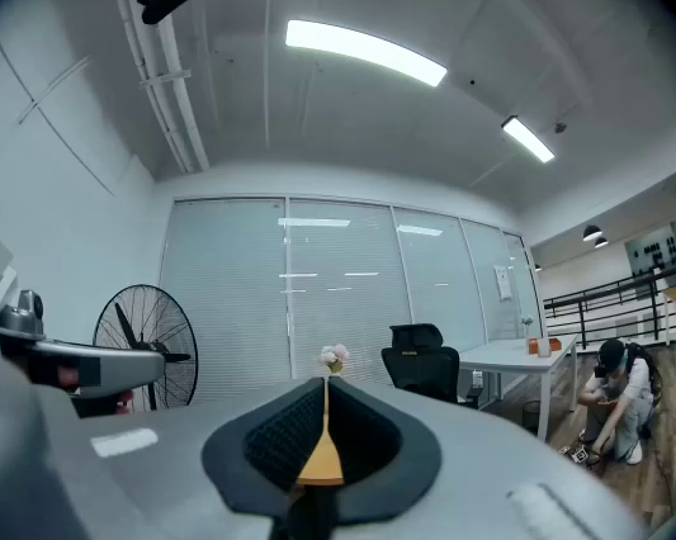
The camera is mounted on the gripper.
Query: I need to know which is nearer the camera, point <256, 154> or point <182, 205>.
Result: point <182, 205>
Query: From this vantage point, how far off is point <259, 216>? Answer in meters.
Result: 1.63
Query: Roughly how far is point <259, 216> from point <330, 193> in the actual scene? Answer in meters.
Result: 0.75
